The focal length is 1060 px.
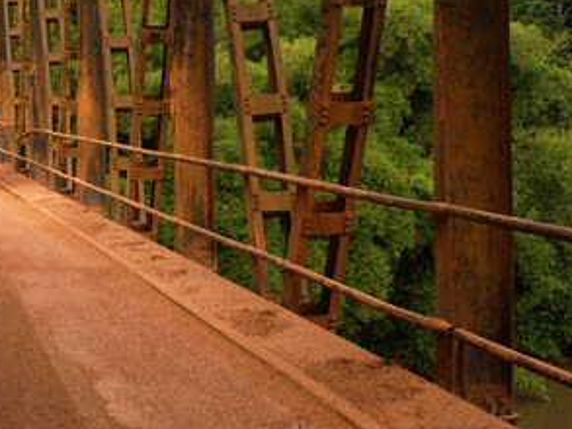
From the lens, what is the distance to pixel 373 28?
22.4 feet

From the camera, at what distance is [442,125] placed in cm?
524

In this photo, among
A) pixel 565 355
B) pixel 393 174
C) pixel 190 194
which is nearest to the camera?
pixel 190 194

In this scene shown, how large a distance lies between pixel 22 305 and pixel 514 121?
52.5 feet

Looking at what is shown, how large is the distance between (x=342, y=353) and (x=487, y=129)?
1.66 metres

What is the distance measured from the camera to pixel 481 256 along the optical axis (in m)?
5.17

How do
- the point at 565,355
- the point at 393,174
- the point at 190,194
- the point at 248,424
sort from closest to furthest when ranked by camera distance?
1. the point at 248,424
2. the point at 190,194
3. the point at 393,174
4. the point at 565,355

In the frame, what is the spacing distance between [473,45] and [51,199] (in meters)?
12.3

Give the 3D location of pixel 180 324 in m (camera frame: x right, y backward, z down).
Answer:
(-0.70, -7.05, 0.73)

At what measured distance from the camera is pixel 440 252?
5150 mm

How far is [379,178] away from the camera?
67.0 feet

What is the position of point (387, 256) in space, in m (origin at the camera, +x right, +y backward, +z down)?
(1.98, -20.98, 0.81)

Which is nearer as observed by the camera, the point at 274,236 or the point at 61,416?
the point at 61,416

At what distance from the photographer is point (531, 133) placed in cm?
2256

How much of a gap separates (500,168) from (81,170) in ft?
37.2

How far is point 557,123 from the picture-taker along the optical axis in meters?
23.6

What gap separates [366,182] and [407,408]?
51.5ft

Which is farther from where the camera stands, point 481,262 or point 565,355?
point 565,355

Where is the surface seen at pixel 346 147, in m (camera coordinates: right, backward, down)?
(0.42, -7.33, -0.47)

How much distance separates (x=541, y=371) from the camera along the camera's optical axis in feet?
13.5

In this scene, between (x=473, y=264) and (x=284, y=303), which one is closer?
(x=473, y=264)

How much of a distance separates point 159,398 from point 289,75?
1728cm

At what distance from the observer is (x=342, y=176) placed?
7.18 m
